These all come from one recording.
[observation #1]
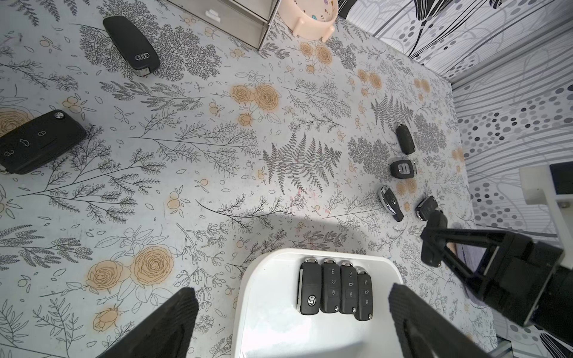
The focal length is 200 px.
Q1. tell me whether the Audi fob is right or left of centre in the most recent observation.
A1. Left

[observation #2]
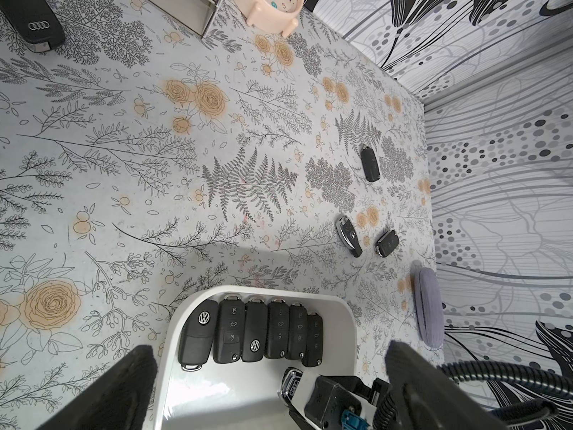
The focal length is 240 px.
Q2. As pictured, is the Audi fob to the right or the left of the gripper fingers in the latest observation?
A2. Left

